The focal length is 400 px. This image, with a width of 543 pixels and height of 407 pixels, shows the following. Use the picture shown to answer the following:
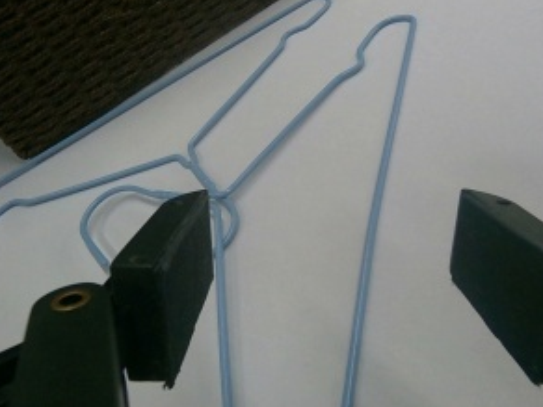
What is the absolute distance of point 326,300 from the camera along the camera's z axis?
200 mm

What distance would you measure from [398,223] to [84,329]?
0.584ft

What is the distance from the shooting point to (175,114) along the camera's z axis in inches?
13.27

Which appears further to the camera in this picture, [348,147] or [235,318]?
[348,147]

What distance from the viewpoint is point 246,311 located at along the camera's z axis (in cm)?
21.0

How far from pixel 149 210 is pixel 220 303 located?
9.6 cm

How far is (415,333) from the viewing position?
0.581 ft

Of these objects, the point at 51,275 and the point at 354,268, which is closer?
the point at 354,268

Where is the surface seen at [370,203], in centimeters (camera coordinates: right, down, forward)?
(5.7, 0.0, 22.6)

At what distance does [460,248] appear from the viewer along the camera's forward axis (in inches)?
3.98

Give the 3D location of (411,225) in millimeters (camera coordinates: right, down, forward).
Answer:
(74, 12, 210)

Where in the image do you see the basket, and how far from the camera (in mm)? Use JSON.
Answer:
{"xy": [88, 41], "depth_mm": 332}

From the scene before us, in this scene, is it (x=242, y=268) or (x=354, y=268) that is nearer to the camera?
(x=354, y=268)

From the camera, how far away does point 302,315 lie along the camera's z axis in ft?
0.654

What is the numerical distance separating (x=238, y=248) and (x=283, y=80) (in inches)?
6.03

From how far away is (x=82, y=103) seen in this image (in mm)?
352

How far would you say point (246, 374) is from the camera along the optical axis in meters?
0.191

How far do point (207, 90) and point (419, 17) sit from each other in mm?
184
